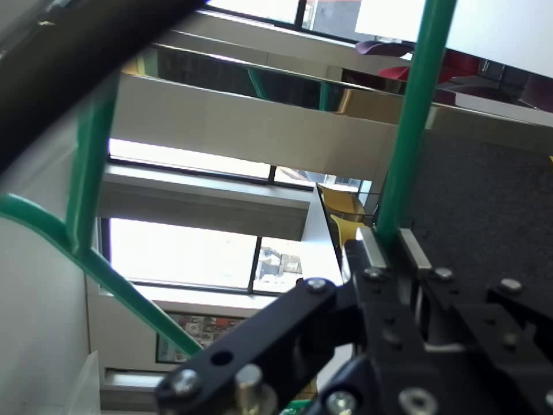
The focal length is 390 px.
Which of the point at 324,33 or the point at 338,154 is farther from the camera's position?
the point at 338,154

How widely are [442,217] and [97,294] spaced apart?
3.62 m

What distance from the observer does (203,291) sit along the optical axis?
4.65m

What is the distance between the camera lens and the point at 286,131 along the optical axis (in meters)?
3.56

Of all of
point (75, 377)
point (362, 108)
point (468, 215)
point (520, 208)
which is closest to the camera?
point (362, 108)

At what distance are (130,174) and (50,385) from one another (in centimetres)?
196.9

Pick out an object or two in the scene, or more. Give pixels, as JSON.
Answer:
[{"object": "green hanger", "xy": [416, 115]}]

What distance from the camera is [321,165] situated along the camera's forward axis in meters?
3.73

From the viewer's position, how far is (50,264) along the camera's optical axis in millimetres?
3414

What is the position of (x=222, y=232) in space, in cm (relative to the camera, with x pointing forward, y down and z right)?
(431.6, 27.0, -57.2)

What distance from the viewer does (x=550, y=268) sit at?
1713mm

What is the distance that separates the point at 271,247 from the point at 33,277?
86.52 inches

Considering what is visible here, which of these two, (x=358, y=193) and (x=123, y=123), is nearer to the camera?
(x=123, y=123)

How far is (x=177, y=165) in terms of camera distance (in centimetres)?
403.3

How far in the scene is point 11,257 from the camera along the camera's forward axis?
2.78 m

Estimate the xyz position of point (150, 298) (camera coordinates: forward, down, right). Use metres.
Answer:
(4.402, 0.991, -1.353)

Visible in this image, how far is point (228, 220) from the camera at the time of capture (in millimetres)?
3895

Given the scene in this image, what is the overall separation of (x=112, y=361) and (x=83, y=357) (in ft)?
1.57
